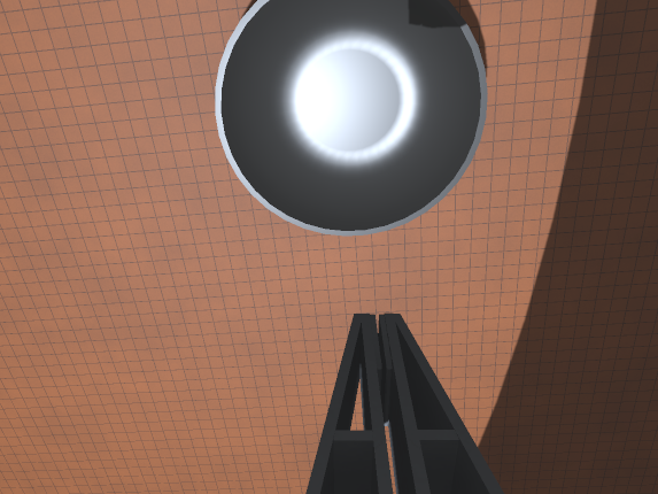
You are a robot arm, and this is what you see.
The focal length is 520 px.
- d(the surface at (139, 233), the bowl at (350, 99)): 15 centimetres.
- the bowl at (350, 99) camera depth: 27 centimetres.
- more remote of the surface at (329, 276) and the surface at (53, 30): The surface at (329, 276).
